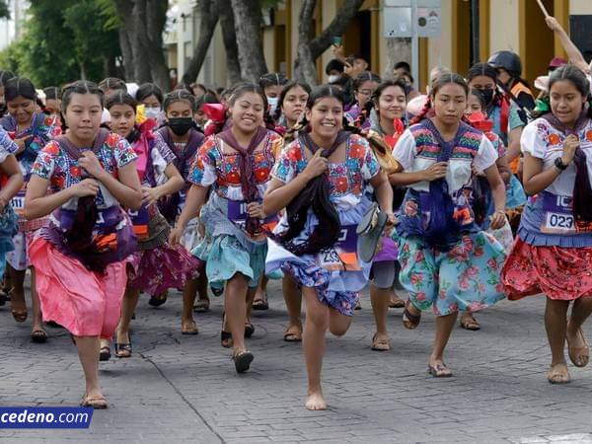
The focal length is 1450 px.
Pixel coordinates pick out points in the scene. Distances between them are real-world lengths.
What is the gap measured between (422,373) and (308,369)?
51.8 inches

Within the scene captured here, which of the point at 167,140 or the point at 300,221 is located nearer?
the point at 300,221

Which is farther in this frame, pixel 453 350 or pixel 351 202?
pixel 453 350

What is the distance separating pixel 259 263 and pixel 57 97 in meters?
4.46

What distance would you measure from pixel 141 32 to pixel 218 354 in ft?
77.5

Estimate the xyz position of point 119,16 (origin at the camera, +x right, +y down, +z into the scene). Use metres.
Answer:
(-4.11, -4.80, 33.75)

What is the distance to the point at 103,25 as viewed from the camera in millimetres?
40017

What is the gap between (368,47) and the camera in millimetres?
33829

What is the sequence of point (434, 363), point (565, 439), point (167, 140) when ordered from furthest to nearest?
1. point (167, 140)
2. point (434, 363)
3. point (565, 439)

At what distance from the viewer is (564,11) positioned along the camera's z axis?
2177cm

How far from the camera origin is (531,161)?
28.1 feet

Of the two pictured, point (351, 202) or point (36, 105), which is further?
point (36, 105)

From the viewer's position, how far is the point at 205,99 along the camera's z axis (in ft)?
54.8

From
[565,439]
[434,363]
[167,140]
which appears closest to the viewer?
[565,439]

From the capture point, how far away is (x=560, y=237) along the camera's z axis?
8616 millimetres

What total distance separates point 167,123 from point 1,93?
79.4 inches

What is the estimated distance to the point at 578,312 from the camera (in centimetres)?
868

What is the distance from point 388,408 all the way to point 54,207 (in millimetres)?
2149

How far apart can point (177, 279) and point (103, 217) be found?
2.51 metres

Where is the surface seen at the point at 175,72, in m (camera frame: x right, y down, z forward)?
(-3.78, -4.68, 45.25)

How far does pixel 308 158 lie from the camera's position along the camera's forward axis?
820cm

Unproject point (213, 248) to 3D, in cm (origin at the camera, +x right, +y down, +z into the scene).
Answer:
(-55, 17, 964)

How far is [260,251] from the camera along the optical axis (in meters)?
9.77
